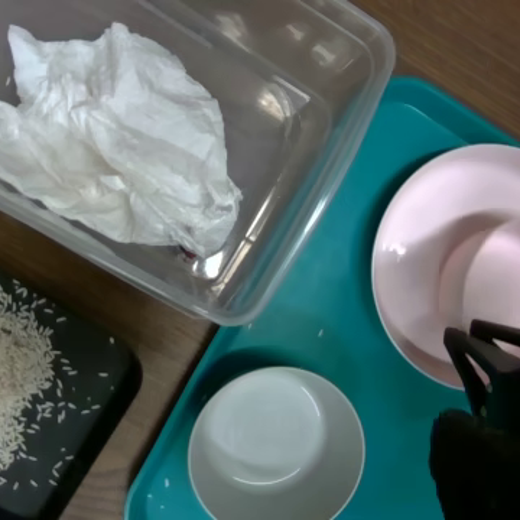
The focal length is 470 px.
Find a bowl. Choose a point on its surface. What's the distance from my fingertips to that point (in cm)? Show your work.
Where the fingertips would meet: at (204, 427), depth ≈ 9.5 cm
Bowl: at (276, 442), depth ≈ 35.7 cm
Forward = object depth - fingertip depth = 35.7 - 9.5 = 26.2 cm
Right of the fingertips ≈ 5.2 cm
Down from the fingertips ≈ 10.4 cm
Total distance = sqrt(forward^2 + right^2 + down^2) = sqrt(26.2^2 + 5.2^2 + 10.4^2) = 28.7 cm
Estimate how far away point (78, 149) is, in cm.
29.6
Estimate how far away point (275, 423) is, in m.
0.356
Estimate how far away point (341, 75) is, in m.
0.291
